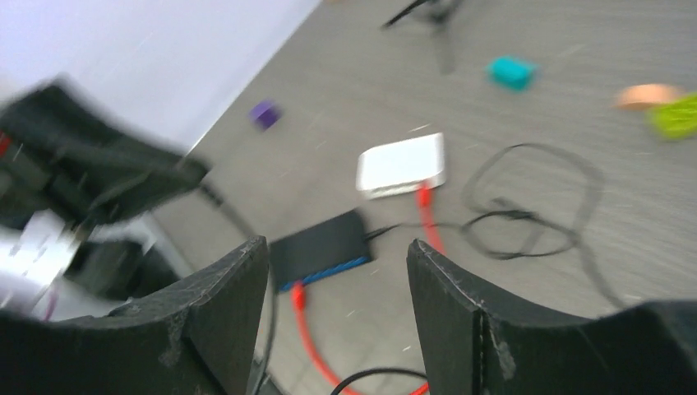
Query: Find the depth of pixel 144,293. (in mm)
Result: 505
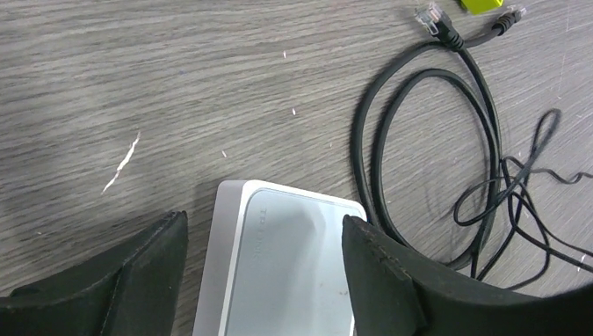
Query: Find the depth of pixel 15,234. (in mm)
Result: 115
